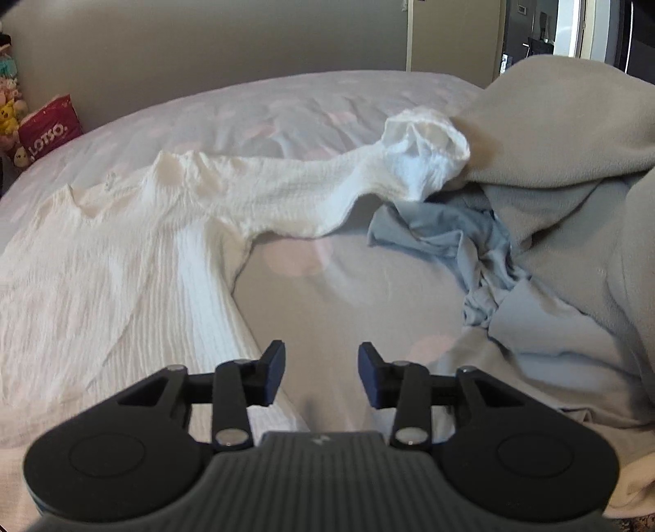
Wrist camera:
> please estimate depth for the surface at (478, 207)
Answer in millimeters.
279 millimeters.
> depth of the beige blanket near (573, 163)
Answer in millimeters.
175 millimeters.
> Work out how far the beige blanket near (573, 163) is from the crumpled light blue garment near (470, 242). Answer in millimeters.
129 millimeters.
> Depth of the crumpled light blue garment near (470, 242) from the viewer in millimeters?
268 millimeters.
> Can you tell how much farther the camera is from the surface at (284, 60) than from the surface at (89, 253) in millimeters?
1087 millimeters.
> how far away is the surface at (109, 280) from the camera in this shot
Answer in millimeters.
284 millimeters.
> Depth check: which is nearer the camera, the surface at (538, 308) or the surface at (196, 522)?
The surface at (196, 522).
